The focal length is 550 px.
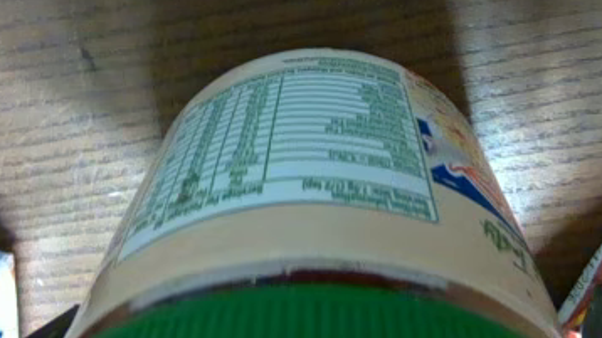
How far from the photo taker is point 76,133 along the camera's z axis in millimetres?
115

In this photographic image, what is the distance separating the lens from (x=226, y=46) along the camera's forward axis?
0.336 feet

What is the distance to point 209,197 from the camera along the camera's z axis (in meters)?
0.066

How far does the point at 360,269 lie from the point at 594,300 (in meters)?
0.058

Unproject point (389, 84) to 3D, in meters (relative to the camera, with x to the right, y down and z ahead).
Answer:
(0.015, -0.014, 0.089)

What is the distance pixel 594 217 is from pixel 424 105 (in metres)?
0.061

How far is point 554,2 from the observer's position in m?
0.094

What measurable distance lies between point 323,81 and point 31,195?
0.077m

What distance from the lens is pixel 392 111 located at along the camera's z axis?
0.266ft

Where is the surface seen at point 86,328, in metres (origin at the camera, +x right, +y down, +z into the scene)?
(-0.023, 0.017, 0.061)

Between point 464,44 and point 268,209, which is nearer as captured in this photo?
point 268,209

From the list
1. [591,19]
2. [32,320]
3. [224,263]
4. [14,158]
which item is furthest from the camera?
[32,320]

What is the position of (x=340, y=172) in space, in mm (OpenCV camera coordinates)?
(5, 0, 66)

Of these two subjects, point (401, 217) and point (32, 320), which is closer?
point (401, 217)

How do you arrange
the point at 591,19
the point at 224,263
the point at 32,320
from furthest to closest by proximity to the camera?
the point at 32,320 > the point at 591,19 > the point at 224,263

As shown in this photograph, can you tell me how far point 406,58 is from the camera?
0.335ft

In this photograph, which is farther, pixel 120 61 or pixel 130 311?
pixel 120 61

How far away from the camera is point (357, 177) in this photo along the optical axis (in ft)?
0.216

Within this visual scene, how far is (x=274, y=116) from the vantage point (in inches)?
3.05

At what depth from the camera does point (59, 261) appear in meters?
0.136

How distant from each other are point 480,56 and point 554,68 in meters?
0.015

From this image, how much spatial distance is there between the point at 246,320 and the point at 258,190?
18mm

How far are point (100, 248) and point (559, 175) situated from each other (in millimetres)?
106
